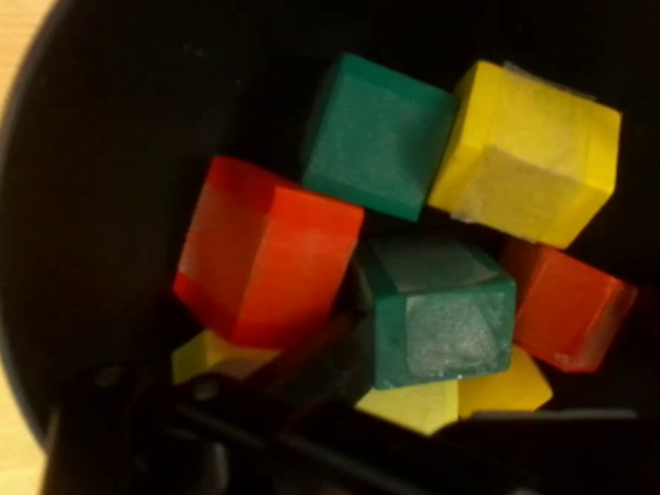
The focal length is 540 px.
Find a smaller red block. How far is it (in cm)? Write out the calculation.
Position in the image: (574, 307)
Edges: (532, 356), (578, 259)
Size in pixels = sqrt((578 - 532)^2 + (356 - 259)^2) = 107 px
True size: about 3.0 cm
Depth = focal length * true size / size in pixels = 540 * 3.0 / 107 = 15.1 cm
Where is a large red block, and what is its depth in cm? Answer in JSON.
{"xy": [270, 255], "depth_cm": 12.2}
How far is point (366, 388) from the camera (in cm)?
9.3
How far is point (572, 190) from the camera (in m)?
0.123
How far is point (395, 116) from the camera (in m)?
0.126
